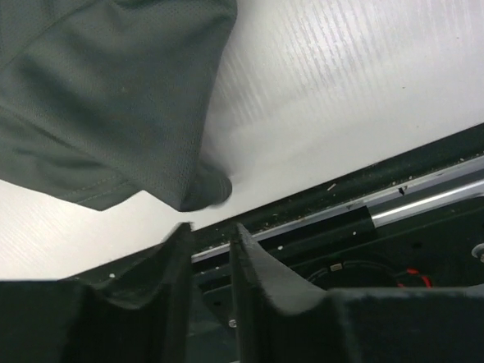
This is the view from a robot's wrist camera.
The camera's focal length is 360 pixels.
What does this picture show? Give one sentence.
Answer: It shows a gripper close to a piece of dark folded fabric near the edge of a pale surface.
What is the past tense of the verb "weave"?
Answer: Wove
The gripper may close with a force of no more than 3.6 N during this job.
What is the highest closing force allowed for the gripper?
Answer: 3.6 N
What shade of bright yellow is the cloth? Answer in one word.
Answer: Grey-green
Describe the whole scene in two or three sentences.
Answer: A piece of dark grey-green fabric lies folded on a white surface. The dark, blurry fingers of a gripper reach in from the bottom of the view. Beyond the edge of the surface there is a shiny metal rod and a dark area with some red and black wiring.
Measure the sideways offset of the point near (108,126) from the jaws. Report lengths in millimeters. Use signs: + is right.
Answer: -47
